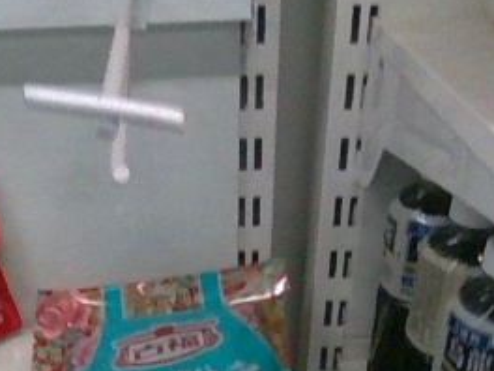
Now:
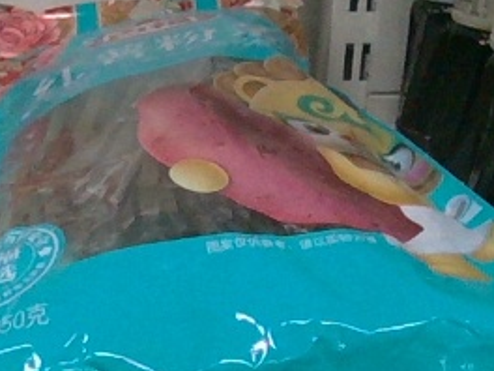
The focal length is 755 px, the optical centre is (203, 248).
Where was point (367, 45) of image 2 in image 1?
[343, 302]
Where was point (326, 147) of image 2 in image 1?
out of view
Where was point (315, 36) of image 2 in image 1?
[300, 285]
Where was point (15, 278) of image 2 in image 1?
out of view
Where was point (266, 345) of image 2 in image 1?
out of view
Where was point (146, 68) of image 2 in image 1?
out of view
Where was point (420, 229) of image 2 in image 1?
out of view
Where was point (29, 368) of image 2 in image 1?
out of view
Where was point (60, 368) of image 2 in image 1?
out of view
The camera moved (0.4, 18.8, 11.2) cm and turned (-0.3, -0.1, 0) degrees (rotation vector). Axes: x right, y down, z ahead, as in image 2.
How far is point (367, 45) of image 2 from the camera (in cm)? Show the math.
Same point in image 1: (343, 302)
Lens distortion: small
Without the rotation = (343, 302) rotated by (0.3, 0.1, 0) degrees = (344, 298)
Shift in y = 298 - 45 = 253 px
Pixels from centre = 298 - 248 = 50 px
Depth = (focal length * move down - pixels from centre * move ahead) / shift = (755 * 18.8 - 50 * 11.2) / 253 = (14194 - 560) / 253 = 13634 / 253 = 53.9 cm
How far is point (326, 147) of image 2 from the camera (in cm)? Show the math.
Same point in image 1: out of view, so can't triangulate
Depth by eye ≈ 27.3 cm
